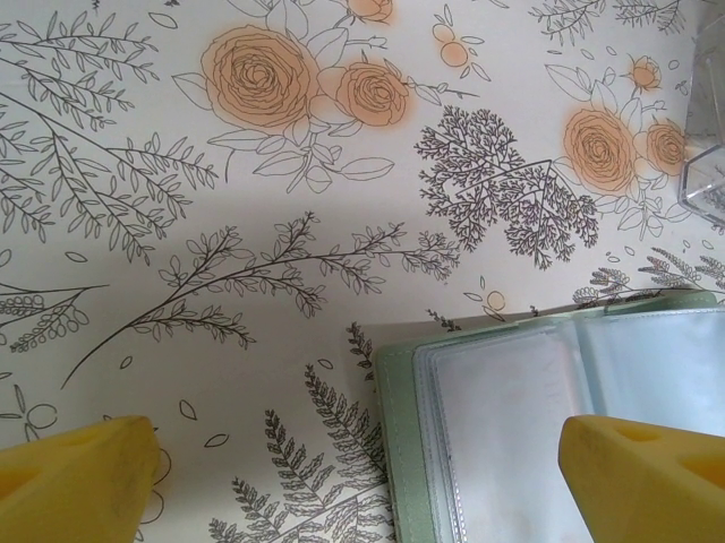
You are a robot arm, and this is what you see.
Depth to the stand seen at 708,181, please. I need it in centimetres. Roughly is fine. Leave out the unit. 21
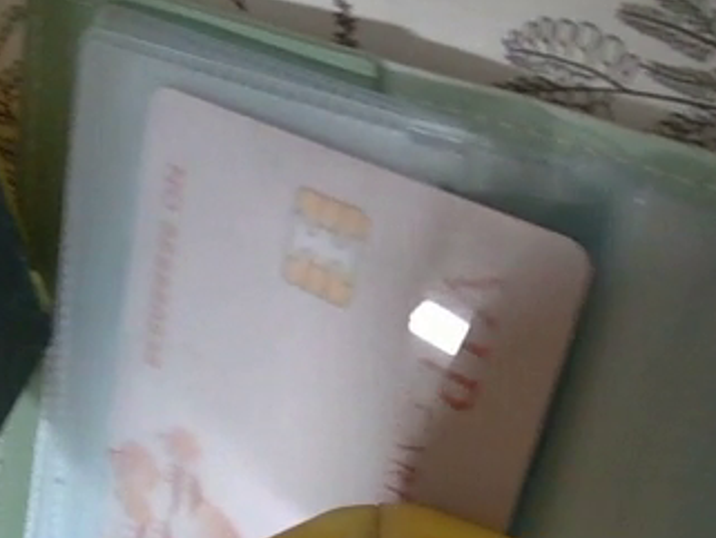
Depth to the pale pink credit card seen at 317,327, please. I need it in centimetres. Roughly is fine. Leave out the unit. 10
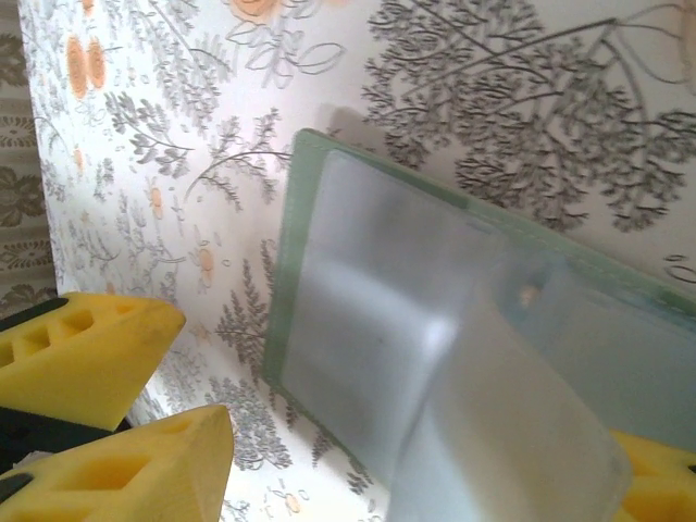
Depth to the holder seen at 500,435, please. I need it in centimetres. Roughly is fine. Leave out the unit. 8
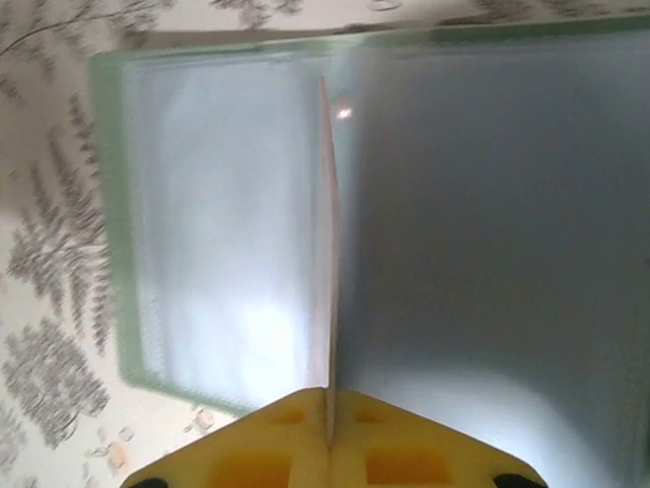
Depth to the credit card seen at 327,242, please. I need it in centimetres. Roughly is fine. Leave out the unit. 13
